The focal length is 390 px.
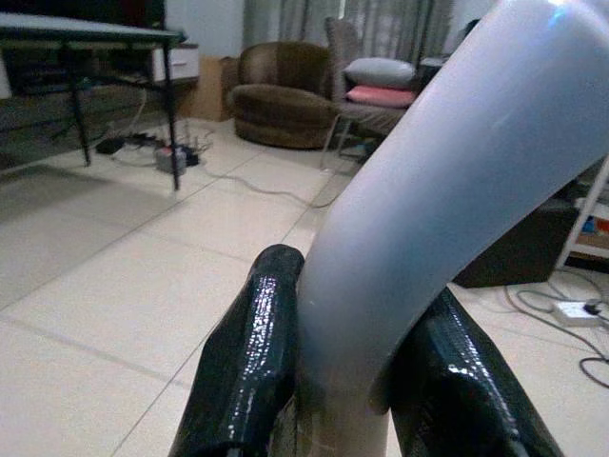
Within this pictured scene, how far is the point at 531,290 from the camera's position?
1.26 meters

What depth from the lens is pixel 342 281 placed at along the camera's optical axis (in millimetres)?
63

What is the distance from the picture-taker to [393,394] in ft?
0.23

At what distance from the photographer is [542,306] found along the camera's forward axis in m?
1.19

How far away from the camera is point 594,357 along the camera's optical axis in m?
1.02

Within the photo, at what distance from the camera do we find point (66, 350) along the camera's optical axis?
86.1cm

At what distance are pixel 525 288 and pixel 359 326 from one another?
1.42 metres

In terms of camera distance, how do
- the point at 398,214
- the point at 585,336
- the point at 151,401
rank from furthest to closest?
1. the point at 585,336
2. the point at 151,401
3. the point at 398,214

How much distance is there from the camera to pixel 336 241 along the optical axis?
0.210ft

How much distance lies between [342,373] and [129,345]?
0.96 meters

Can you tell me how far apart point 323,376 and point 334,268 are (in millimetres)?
21

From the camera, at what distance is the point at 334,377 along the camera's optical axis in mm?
68

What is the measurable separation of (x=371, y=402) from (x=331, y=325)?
0.02 meters

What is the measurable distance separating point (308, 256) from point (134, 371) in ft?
2.97

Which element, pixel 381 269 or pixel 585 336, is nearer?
pixel 381 269

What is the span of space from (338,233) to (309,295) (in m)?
0.01

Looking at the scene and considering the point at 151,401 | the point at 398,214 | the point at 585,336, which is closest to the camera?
the point at 398,214

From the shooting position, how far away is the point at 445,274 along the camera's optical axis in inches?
2.37

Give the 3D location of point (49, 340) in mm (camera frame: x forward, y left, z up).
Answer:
(881, 583, -263)

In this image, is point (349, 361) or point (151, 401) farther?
point (151, 401)

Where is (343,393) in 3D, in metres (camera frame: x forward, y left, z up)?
(0.069, -0.007, -0.030)

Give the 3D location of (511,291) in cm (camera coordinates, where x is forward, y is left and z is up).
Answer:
(124.4, -67.7, -21.4)
